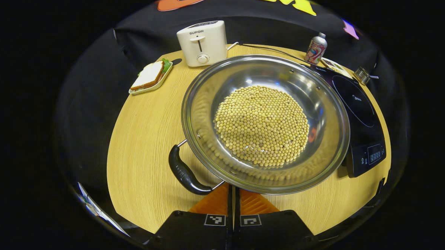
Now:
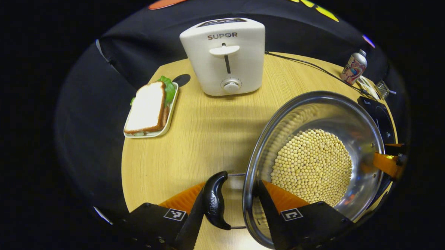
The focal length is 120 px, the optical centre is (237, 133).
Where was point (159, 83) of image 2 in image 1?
[160, 61]
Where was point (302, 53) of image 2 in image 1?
[274, 45]
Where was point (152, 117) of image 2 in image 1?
[152, 78]
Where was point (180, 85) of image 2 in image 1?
[174, 64]
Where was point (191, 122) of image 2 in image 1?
[175, 81]
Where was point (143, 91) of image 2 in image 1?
[148, 66]
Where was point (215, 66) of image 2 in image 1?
[193, 48]
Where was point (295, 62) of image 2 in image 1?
[262, 49]
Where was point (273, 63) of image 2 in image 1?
[242, 50]
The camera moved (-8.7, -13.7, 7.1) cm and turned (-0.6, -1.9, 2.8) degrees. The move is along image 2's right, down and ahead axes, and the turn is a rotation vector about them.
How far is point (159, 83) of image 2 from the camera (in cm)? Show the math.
Same point in image 1: (160, 61)
Lens distortion: too large to triangulate
Depth by eye ≈ 20.5 cm
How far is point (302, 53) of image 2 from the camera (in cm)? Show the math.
Same point in image 1: (274, 45)
Lens distortion: too large to triangulate
Depth by eye ≈ 31.0 cm
